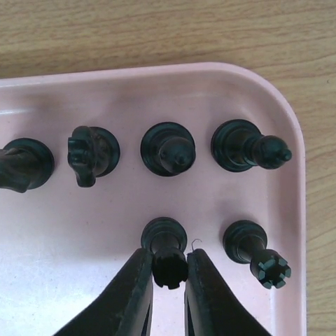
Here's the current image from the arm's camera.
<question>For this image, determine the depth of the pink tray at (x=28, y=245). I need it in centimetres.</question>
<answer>10.2 cm</answer>
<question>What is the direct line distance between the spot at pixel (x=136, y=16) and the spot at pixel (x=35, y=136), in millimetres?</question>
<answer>55 mm</answer>
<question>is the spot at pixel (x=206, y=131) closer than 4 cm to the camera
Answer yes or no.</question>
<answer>No</answer>
